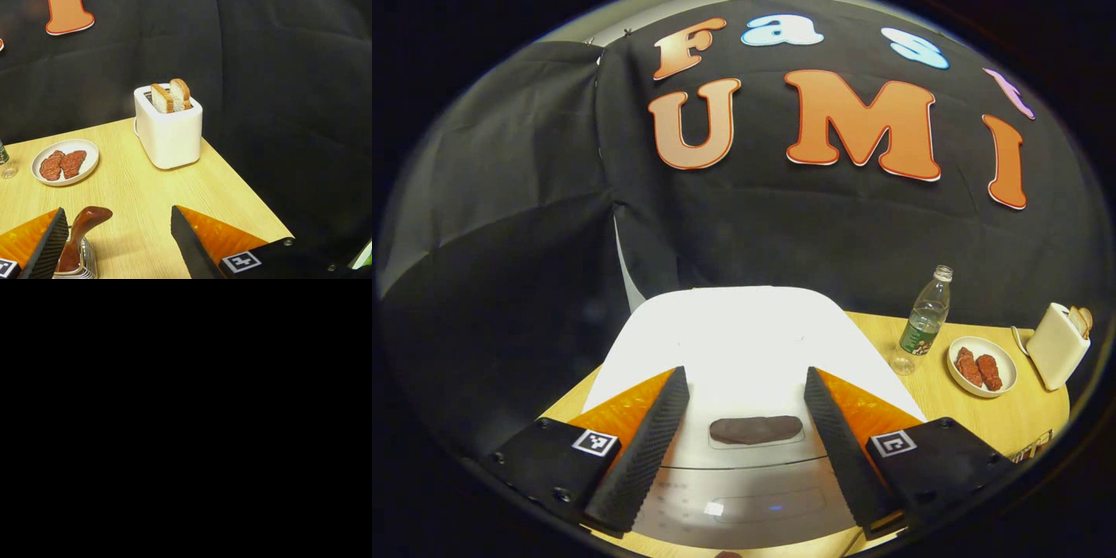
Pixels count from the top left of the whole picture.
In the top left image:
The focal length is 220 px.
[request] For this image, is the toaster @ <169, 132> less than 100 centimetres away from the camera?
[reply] Yep.
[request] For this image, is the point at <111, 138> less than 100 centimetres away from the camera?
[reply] Yep.
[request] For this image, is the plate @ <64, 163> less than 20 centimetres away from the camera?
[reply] Nope.
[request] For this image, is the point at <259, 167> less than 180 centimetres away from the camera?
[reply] Yep.
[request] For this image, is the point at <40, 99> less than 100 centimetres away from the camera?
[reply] Yep.
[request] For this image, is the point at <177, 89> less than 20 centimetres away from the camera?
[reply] Nope.
